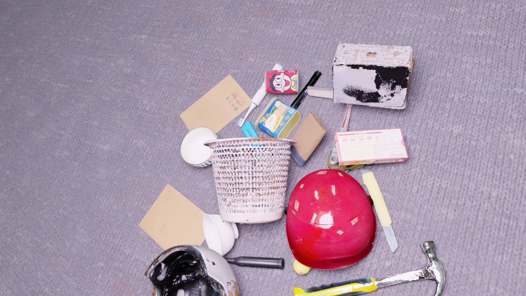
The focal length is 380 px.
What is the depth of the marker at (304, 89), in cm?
106.4
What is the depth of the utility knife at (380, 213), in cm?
87.3
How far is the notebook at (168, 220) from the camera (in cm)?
105.4
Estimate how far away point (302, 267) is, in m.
0.85
